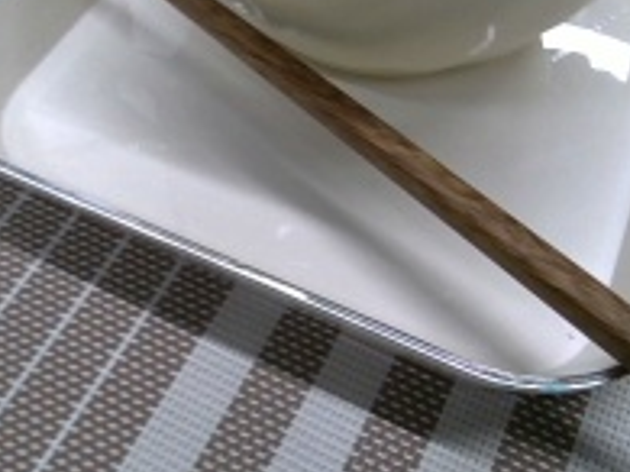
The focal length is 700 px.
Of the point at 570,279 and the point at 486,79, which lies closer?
the point at 570,279

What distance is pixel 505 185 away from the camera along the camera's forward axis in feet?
0.509

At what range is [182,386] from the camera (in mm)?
126

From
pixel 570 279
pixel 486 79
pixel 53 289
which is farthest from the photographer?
pixel 486 79

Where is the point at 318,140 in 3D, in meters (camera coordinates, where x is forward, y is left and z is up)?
(0.158, 0.000, 0.021)

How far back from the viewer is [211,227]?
143 millimetres

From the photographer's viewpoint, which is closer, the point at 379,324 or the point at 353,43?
the point at 379,324

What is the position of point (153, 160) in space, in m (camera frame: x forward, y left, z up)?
(0.152, 0.035, 0.016)

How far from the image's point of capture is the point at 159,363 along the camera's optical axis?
12.8cm

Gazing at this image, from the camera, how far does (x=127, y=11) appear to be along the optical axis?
0.177 m

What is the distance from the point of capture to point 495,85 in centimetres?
17.1

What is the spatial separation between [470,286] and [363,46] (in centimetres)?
5.1

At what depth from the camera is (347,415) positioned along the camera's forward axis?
12.5 centimetres

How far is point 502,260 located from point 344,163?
56 millimetres

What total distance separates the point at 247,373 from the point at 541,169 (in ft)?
0.256

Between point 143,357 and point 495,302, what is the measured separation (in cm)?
6.8

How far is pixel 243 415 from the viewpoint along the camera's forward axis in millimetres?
123

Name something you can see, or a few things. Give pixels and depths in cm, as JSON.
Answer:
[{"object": "chopstick", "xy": [399, 160], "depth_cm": 11.9}, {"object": "white square plate", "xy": [92, 130], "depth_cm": 15.5}]
